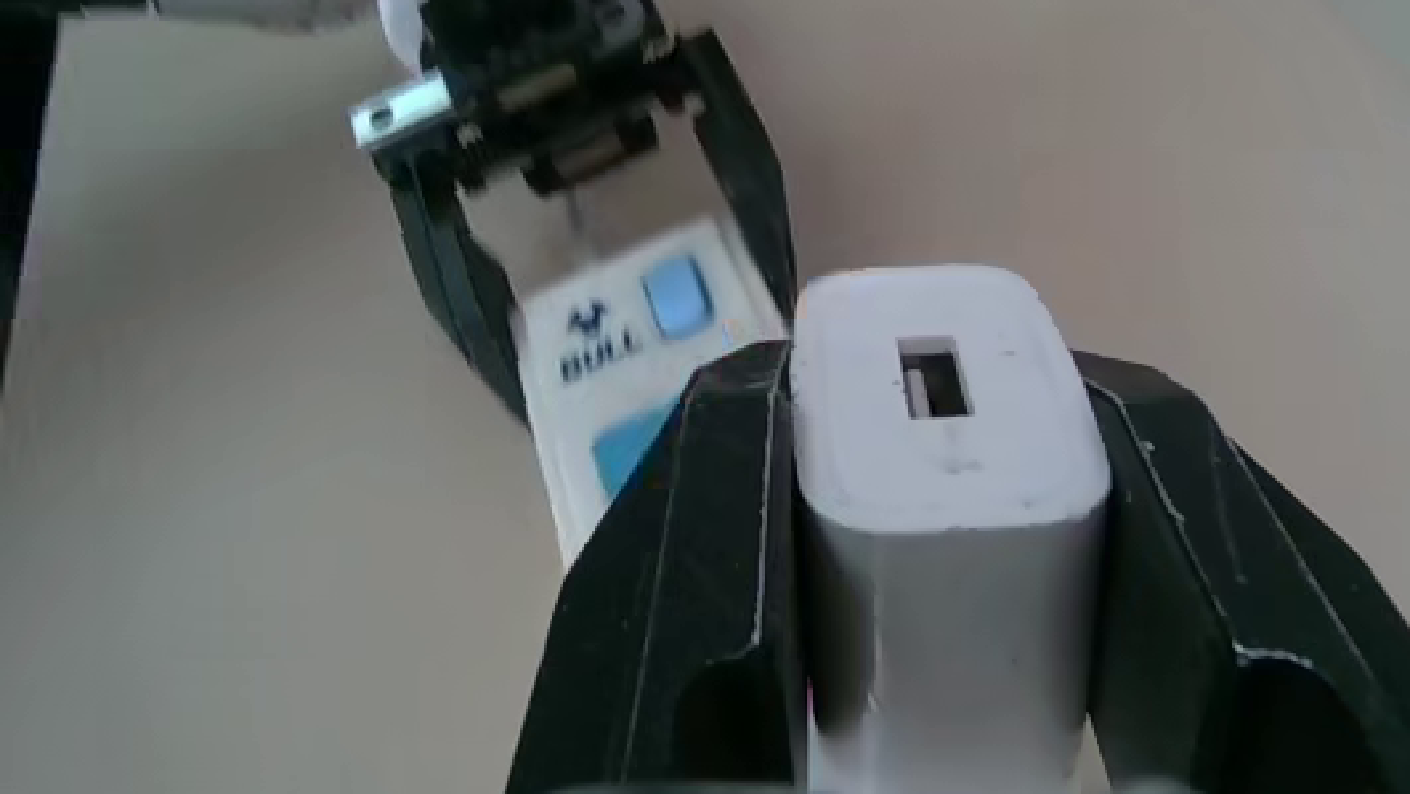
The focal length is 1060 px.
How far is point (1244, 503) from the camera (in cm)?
6.8
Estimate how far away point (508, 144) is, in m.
0.257
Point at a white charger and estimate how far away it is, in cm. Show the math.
Location: (951, 468)
Endpoints: (814, 581), (1098, 567)
Span in the image = √((1098 - 814)² + (581 - 567)²) = 284 px
Actual span ≈ 1.9 cm
Depth = focal length · actual span / span in the image = 1060 · 1.9 / 284 = 7.1 cm
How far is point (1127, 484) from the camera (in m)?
0.071
